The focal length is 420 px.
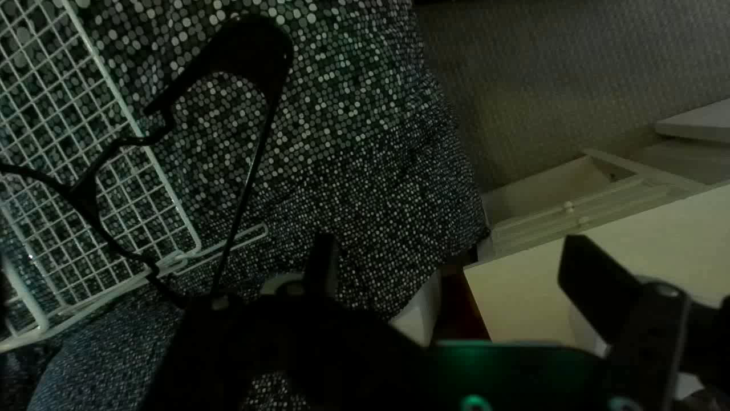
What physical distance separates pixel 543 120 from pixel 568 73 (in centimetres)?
14.1

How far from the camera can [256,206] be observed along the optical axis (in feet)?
2.16

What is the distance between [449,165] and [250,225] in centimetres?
34.8

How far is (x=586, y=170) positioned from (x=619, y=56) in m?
0.33

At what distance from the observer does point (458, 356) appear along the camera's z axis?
0.09 metres

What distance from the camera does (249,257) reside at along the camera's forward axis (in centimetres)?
68.9

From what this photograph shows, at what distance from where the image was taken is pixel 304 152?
61.9cm

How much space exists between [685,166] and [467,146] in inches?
21.54

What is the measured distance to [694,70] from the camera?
1109 mm

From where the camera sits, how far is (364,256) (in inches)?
24.75

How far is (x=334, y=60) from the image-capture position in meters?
0.62

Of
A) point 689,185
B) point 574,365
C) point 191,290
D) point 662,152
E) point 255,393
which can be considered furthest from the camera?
point 662,152

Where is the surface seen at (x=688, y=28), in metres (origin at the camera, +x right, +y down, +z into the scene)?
(0.837, -0.465, 1.094)

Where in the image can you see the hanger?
[256,52]

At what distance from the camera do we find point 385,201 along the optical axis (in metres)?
0.64

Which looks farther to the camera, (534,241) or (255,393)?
(534,241)

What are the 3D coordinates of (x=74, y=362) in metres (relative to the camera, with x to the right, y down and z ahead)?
(-0.475, 0.253, 0.679)

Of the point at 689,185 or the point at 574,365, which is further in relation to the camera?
the point at 689,185
